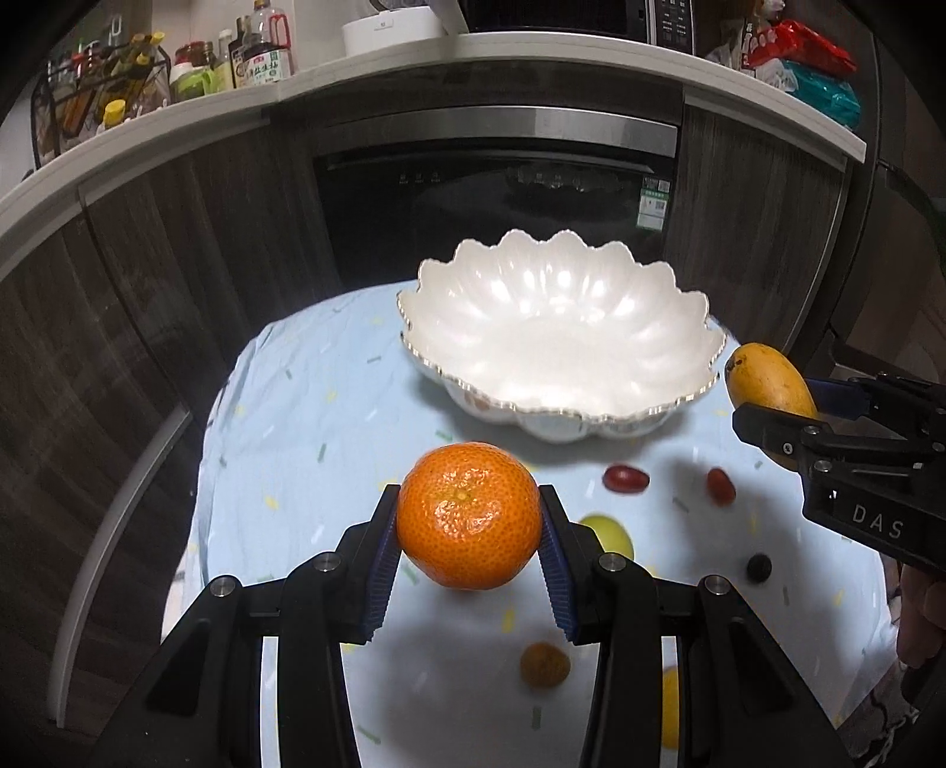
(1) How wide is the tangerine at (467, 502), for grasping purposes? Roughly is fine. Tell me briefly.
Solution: roughly 4 cm
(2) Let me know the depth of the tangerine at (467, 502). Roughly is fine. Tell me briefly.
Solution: Somewhere near 9 cm.
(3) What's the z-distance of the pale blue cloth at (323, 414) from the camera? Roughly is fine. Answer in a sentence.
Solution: That's 30 cm.
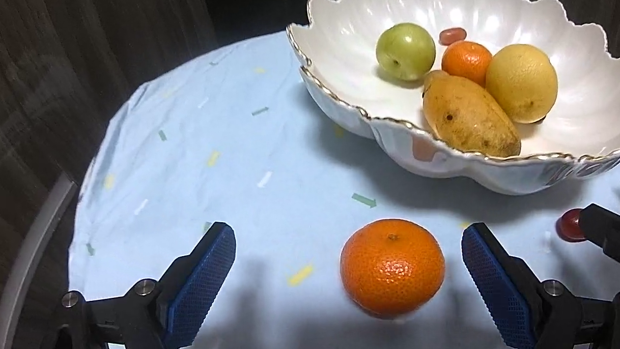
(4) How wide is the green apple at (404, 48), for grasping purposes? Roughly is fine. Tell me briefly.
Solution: roughly 5 cm
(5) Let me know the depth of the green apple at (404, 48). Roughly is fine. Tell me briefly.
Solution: Somewhere near 22 cm.
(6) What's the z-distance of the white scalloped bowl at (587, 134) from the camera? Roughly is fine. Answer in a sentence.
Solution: That's 17 cm.
